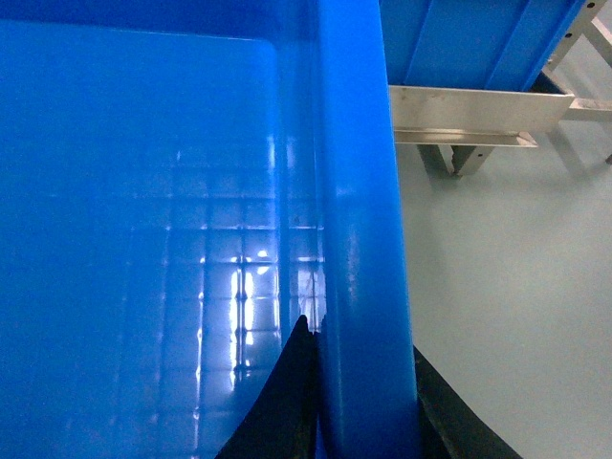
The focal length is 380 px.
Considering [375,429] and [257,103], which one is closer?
[375,429]

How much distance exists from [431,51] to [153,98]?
0.429 m

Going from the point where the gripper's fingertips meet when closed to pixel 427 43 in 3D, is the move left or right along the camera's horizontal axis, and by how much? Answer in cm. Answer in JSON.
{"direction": "right", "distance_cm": 14.9}

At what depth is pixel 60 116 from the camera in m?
0.236

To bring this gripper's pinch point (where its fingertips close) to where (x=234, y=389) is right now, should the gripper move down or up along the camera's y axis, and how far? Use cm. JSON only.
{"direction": "down", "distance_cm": 6.0}

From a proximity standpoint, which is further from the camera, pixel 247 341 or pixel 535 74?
pixel 535 74

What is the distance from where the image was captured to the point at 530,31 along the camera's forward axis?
52.6 cm

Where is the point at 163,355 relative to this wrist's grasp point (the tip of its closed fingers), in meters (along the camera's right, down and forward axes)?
(-0.089, 0.042, 0.104)

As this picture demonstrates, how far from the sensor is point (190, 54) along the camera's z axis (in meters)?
0.257

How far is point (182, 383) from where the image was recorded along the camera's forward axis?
0.662ft

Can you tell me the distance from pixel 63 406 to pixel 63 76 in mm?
198

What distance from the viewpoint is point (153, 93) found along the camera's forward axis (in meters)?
0.248

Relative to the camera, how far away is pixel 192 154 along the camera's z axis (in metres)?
0.242

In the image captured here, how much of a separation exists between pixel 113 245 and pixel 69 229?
26 mm

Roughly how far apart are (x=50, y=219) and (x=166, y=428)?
13.4cm

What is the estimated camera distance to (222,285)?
0.722 feet

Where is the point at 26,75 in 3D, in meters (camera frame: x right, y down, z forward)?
(-0.179, -0.100, 0.240)

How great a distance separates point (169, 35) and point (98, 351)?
0.206 metres

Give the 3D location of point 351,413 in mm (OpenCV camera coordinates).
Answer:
(7, 31, 66)

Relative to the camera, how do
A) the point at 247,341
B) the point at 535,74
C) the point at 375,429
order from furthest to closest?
the point at 535,74
the point at 247,341
the point at 375,429

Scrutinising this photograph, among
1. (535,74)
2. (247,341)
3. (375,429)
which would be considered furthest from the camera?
(535,74)

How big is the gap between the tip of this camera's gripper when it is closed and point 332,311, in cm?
3.3

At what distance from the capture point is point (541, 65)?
1.896ft

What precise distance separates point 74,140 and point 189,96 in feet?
0.247

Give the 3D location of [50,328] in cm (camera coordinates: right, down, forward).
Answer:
(-14.1, 5.1, 20.4)

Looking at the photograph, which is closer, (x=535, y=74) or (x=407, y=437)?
(x=407, y=437)

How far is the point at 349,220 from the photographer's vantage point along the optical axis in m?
0.073
